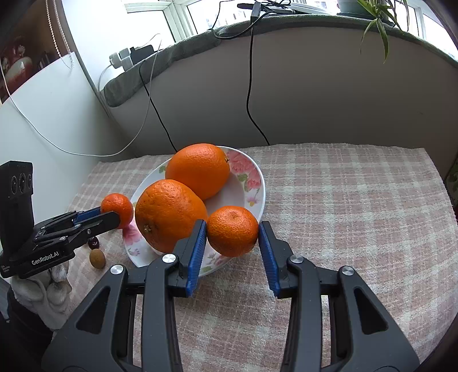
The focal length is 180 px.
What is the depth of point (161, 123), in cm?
41.6
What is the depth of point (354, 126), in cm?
29.6
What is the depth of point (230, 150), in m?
0.223
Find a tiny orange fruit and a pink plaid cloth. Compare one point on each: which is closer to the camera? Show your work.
Tiny orange fruit: pixel (232, 227), depth ≈ 10.7 cm
Pink plaid cloth: pixel (372, 209), depth ≈ 14.3 cm
Compare the depths: 10.7 < 14.3
Closer: tiny orange fruit
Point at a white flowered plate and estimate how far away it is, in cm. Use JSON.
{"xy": [244, 189], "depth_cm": 19.0}
